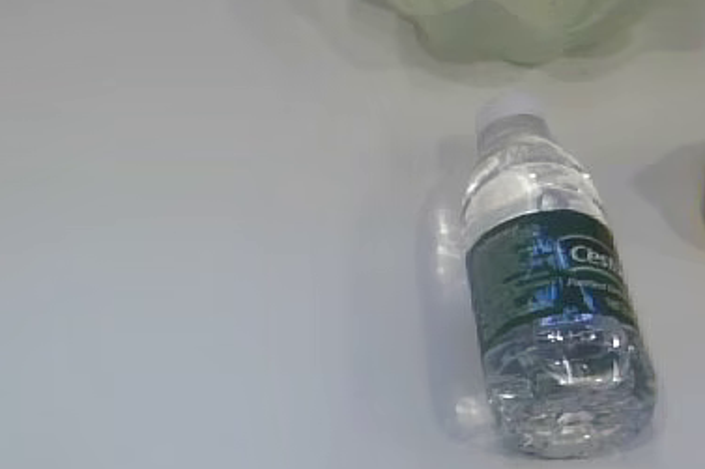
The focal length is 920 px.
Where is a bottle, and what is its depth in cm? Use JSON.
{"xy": [567, 370], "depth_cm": 32.6}
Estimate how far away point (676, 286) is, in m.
0.411
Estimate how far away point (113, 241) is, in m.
0.455
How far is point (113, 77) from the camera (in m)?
0.534
